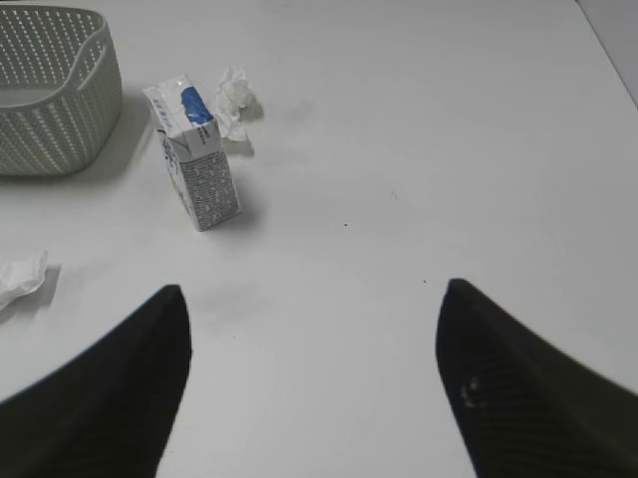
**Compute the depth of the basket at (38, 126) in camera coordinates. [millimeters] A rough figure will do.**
Around 390 millimeters.

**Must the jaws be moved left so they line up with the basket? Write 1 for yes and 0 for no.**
1

